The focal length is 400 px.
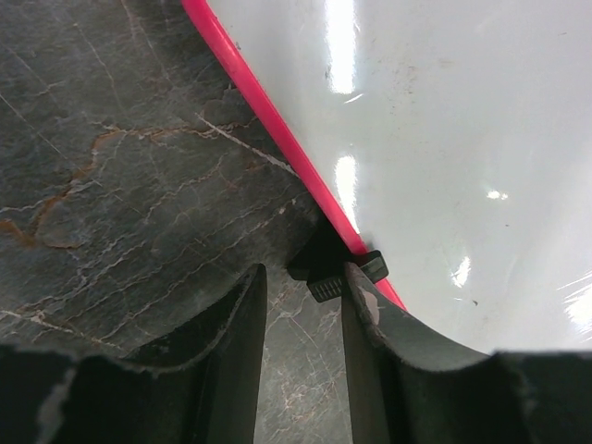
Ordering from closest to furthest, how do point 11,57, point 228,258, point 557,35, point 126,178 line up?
point 11,57
point 126,178
point 228,258
point 557,35

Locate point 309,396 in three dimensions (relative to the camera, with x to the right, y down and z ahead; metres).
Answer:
(0.006, 0.082, 0.187)

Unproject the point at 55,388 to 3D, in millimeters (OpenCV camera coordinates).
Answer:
(-20, 14, 33)

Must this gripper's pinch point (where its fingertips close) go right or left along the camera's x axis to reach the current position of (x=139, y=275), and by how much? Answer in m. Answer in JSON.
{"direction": "left", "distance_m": 0.052}

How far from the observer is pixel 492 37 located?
0.536 feet

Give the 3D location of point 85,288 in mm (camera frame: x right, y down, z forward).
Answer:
(-61, 19, 118)

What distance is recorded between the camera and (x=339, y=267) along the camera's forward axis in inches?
6.60

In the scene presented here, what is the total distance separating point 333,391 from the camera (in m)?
0.20

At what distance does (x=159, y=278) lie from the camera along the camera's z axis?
0.13m

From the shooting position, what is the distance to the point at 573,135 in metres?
0.19

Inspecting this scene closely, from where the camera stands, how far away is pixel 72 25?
0.11 meters

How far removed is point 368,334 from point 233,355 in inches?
1.10

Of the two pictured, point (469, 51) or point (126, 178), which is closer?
point (126, 178)

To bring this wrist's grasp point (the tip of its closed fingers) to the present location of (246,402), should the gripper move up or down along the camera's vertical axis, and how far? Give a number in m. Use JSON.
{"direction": "down", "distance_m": 0.024}

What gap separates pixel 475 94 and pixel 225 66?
109 millimetres

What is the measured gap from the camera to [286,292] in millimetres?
170

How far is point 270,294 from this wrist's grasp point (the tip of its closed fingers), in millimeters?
22

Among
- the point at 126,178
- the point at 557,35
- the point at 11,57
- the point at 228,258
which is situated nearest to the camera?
the point at 11,57

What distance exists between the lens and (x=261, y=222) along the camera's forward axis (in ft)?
0.52

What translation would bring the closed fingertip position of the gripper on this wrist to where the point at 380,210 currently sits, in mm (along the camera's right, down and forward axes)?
(35, -24, 28)

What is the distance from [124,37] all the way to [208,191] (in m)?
0.05

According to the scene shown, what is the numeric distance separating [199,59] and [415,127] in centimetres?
9.2

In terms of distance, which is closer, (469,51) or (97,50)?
(97,50)

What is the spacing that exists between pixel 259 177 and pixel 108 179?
54mm

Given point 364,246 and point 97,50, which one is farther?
point 364,246

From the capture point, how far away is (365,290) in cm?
11.2

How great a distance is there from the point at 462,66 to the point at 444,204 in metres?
0.06
